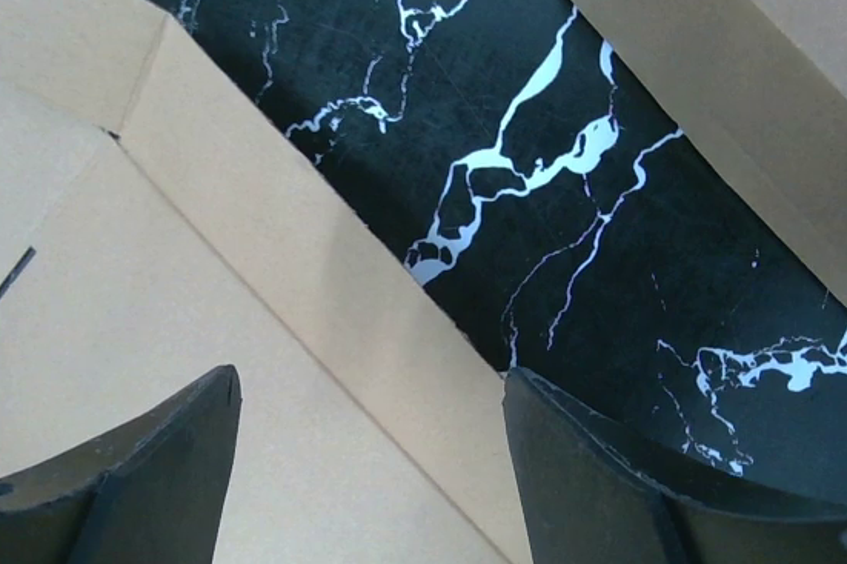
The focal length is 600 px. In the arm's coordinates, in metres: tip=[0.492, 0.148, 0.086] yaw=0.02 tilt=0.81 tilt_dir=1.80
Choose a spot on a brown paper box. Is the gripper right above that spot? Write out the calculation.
Brown paper box: at (734, 20)
Where the gripper would land: (414, 337)
Gap right in the image ≈ 0.085 m
Gap up in the image ≈ 0.083 m
Image right, in the arm's axes = (cos(yaw), sin(yaw)) = (cos(0.02), sin(0.02)) = (1.000, 0.020)
Image up, in the arm's axes = (-sin(yaw), cos(yaw)) = (-0.020, 1.000)
Move = gap right × image right + gap up × image up = 0.085 × (1.000, 0.020) + 0.083 × (-0.020, 1.000) = (0.083, 0.085) m
New position = tip + move = (0.492, 0.148) + (0.083, 0.085) = (0.575, 0.233) m
Length of the move = √(0.083² + 0.085²) = 0.119 m
Lined up (within 0.02 m)? 0.119 ≥ 0.02, so no
